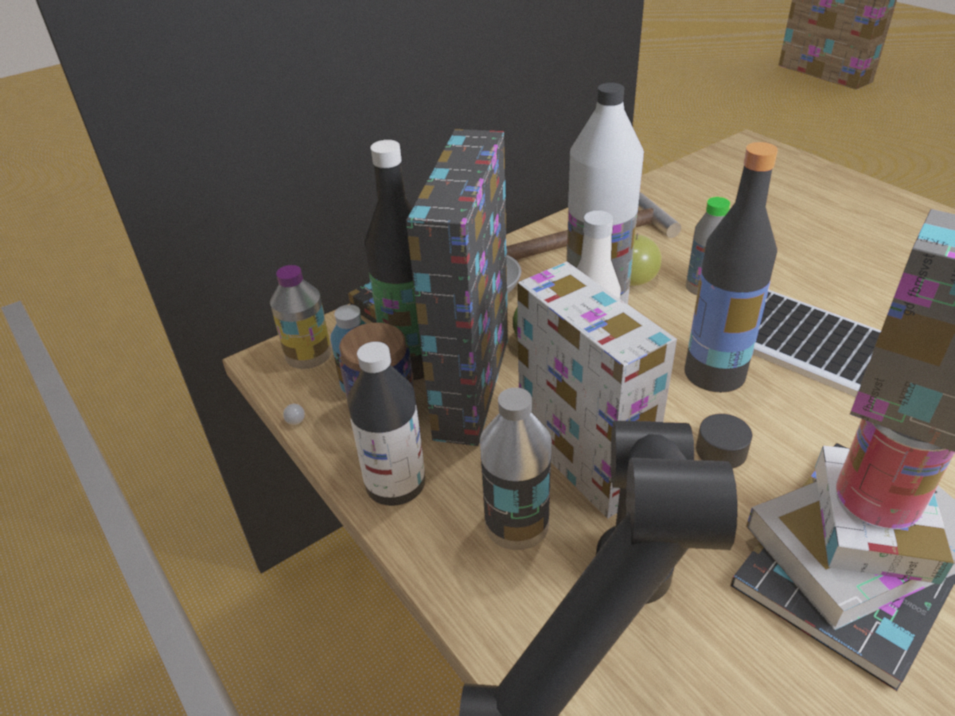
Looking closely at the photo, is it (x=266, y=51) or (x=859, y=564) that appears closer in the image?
(x=859, y=564)

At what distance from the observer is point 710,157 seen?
1416 mm

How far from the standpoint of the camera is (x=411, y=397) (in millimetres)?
763

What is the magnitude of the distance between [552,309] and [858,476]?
1.008 feet

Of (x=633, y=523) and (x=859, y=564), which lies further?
(x=859, y=564)

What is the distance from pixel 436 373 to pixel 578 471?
18.4cm

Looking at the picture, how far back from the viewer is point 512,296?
1.113 metres

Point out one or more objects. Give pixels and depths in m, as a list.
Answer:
- cylinder [724, 439]: 0.839 m

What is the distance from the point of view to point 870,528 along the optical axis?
26.98 inches

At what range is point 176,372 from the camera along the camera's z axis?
7.626ft

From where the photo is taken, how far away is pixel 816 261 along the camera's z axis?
1148 mm

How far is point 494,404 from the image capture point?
943 mm

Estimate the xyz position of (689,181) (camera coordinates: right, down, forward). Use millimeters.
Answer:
(372, -309, 1351)

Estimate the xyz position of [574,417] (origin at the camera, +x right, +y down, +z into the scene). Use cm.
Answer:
(9.8, 6.0, 77.9)

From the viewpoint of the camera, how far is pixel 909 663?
0.656 m

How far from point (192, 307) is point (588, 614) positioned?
3.343ft

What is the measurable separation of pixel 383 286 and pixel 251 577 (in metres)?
1.122
